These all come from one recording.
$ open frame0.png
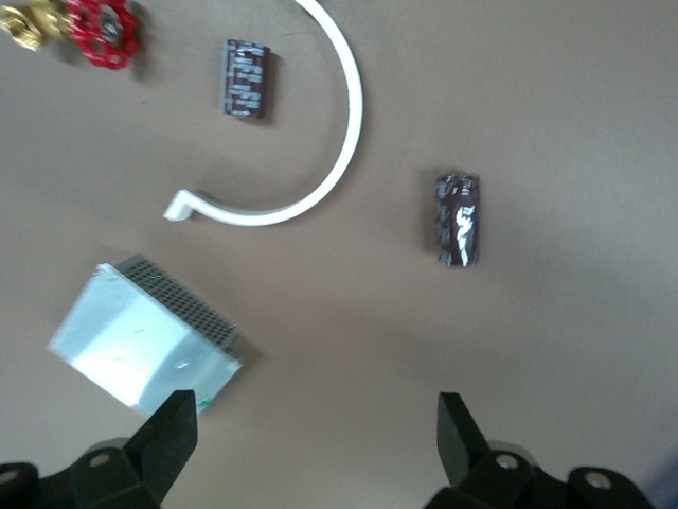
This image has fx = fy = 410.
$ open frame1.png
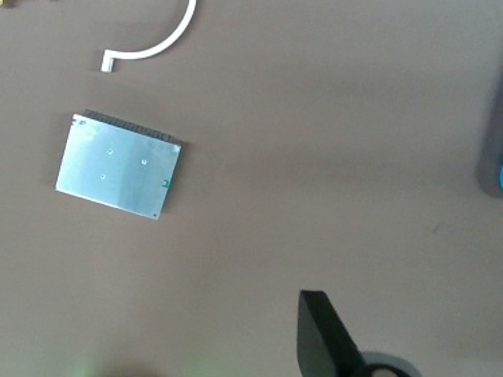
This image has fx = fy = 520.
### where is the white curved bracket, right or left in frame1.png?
Left

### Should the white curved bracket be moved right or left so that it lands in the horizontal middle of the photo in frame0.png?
Right

